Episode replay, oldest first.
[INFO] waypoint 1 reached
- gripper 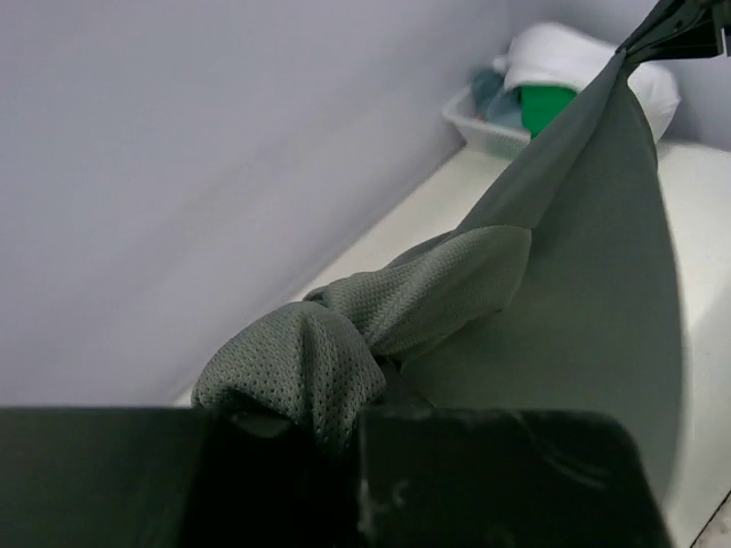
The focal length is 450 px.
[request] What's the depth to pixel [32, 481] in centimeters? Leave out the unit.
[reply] 3
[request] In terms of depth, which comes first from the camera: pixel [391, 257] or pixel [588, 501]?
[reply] pixel [588, 501]
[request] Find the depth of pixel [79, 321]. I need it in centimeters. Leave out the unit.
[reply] 69
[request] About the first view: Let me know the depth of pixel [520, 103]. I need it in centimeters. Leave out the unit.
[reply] 84
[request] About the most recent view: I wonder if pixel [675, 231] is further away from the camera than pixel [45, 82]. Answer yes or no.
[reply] yes
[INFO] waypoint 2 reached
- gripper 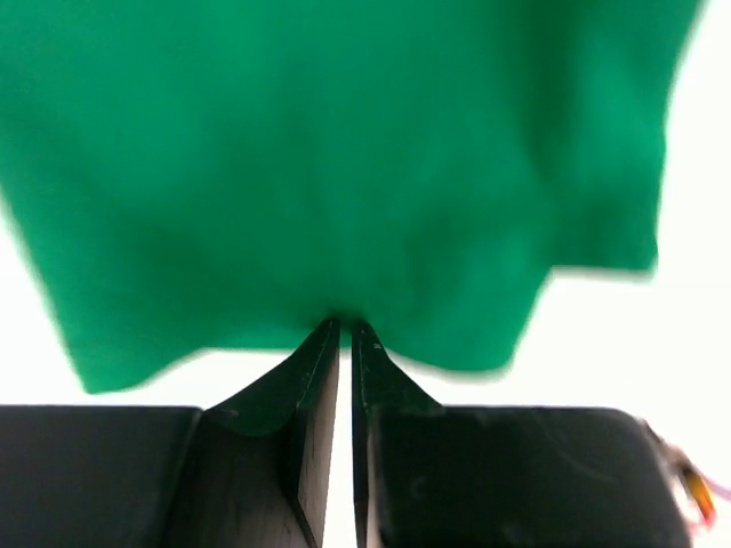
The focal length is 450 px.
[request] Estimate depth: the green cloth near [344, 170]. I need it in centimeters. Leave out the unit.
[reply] 13
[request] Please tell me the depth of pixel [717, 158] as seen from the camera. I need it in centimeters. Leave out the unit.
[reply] 14
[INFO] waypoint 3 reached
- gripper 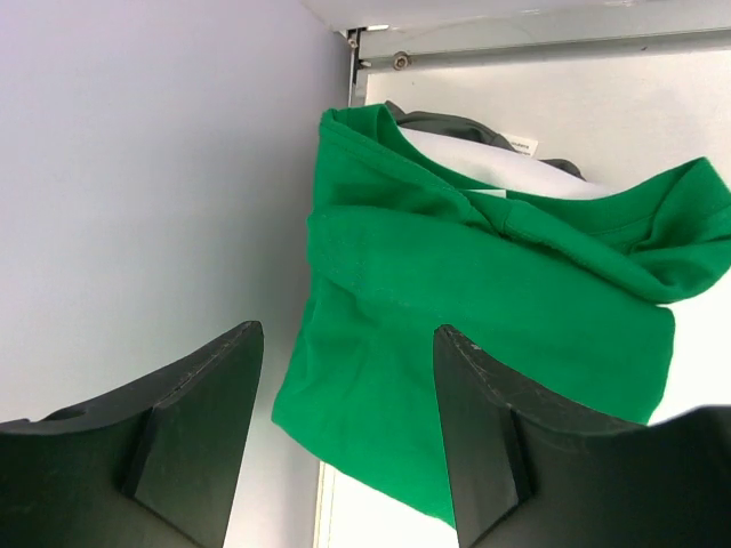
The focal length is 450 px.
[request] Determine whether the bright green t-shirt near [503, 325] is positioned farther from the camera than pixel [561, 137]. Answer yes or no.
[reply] no
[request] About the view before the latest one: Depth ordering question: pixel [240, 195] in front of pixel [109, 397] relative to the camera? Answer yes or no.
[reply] yes
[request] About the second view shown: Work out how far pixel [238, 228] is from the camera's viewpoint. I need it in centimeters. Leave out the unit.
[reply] 13
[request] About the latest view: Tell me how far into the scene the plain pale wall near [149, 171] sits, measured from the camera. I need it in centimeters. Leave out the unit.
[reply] 23
